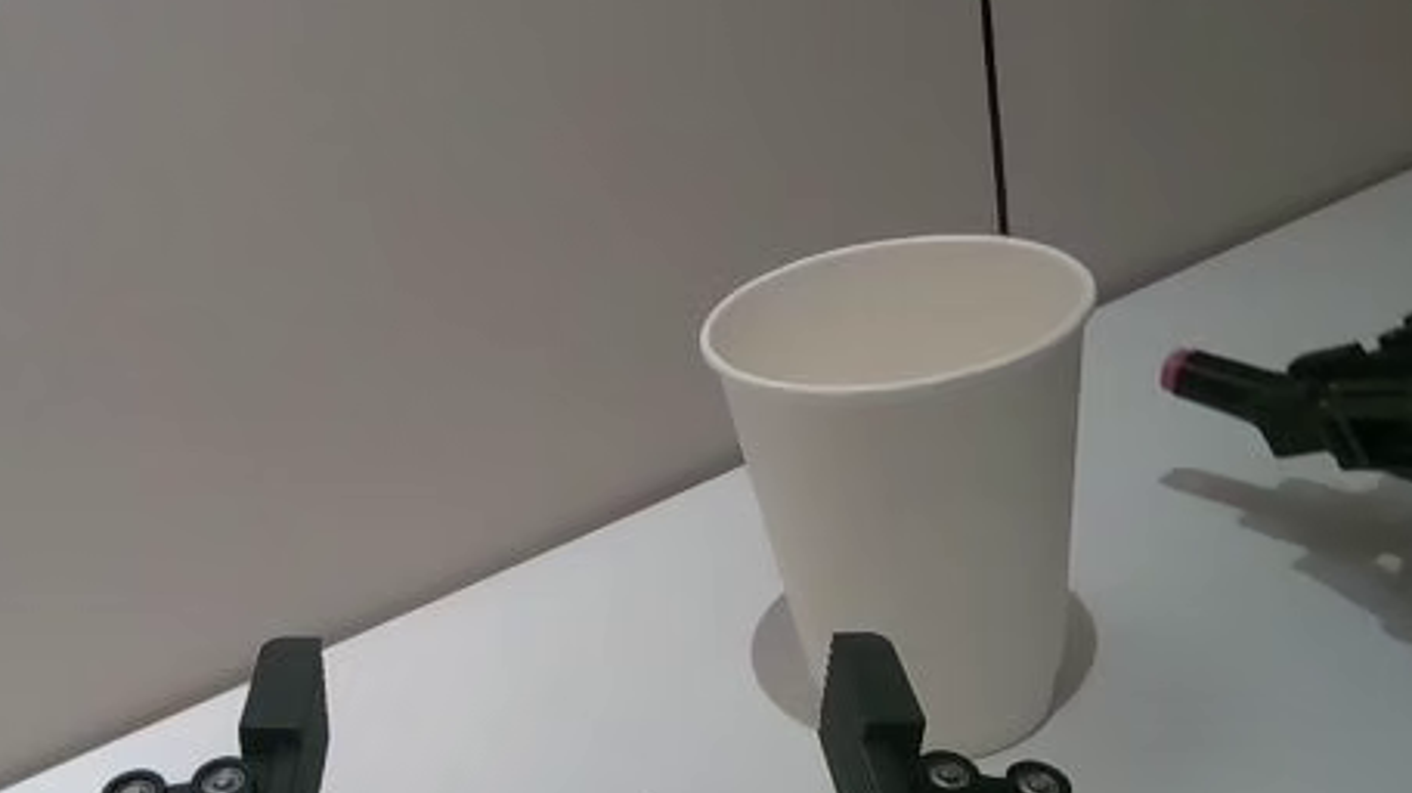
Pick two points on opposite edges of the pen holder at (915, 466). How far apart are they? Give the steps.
True size ≈ 7.3 cm
Edge pixels: (750, 478), (1071, 501)
Size in pixels = sqrt((1071 - 750)^2 + (501 - 478)^2) = 322 px
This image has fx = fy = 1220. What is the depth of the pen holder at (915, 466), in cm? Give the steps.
Distance from the camera = focal length * true size / size in pixels = 1220 * 7.3 / 322 = 27.7 cm
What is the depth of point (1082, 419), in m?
0.436
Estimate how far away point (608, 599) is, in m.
0.410
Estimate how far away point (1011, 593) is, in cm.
28.2
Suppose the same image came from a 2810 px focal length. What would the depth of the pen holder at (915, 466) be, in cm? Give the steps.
Distance from the camera = focal length * true size / size in pixels = 2810 * 7.3 / 322 = 63.7 cm
